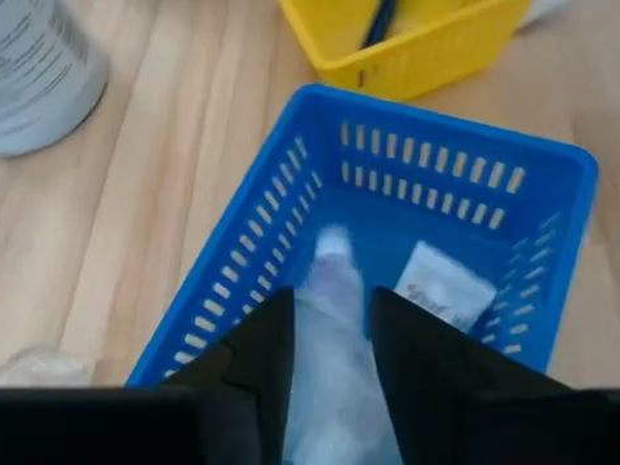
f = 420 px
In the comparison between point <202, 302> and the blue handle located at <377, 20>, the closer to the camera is point <202, 302>.
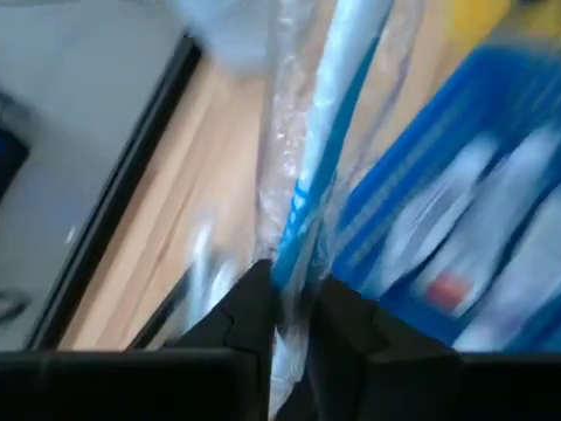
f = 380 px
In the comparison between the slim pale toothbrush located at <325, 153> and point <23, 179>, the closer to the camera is the slim pale toothbrush located at <325, 153>.
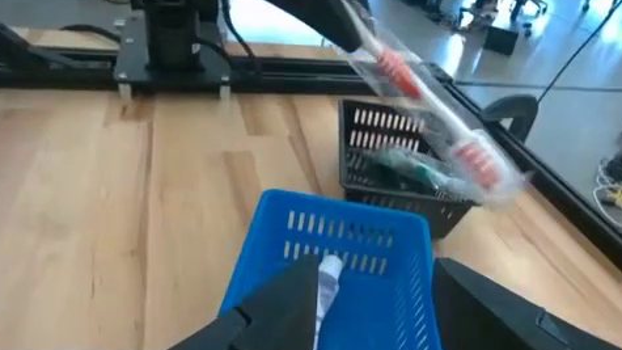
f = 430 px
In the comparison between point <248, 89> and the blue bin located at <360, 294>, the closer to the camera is the blue bin located at <360, 294>.
